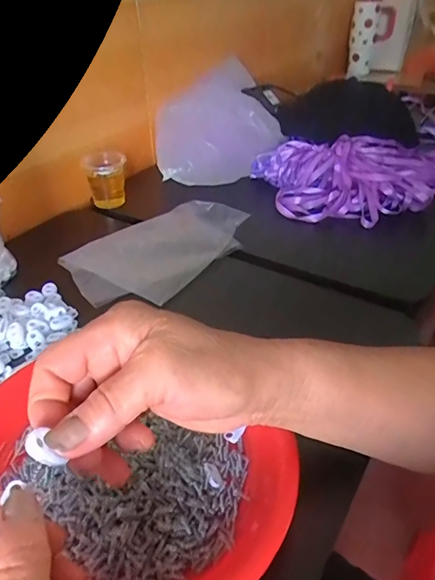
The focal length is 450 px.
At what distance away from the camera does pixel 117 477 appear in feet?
0.812

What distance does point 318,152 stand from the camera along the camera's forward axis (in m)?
0.678

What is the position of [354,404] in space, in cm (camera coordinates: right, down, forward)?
(8.1, 6.7, 26.5)

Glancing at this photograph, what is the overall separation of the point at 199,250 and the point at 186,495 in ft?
1.073

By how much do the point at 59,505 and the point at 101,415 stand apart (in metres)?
0.106

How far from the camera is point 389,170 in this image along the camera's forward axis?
631 mm

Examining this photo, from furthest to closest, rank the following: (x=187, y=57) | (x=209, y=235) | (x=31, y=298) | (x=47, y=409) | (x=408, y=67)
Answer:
(x=408, y=67)
(x=187, y=57)
(x=209, y=235)
(x=31, y=298)
(x=47, y=409)

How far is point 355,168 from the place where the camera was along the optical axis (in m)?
0.646

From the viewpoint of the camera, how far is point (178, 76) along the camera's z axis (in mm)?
760

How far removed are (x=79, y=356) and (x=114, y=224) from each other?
0.464 meters

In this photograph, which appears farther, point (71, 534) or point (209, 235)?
point (209, 235)

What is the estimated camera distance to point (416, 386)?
0.290 m

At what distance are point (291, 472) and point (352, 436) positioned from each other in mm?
47

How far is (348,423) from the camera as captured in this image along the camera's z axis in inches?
10.65

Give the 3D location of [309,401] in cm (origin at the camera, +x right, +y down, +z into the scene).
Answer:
(5.2, 6.4, 25.7)

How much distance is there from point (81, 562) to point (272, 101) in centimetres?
74.8

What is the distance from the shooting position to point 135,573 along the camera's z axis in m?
0.252

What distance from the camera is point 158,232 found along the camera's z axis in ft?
1.888

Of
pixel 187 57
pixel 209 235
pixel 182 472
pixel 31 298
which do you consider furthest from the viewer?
pixel 187 57

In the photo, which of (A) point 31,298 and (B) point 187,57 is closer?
(A) point 31,298

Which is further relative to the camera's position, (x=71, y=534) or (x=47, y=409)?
(x=71, y=534)

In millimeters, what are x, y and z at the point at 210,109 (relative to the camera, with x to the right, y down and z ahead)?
(-11, -282, 702)

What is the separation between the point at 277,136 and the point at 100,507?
2.027ft
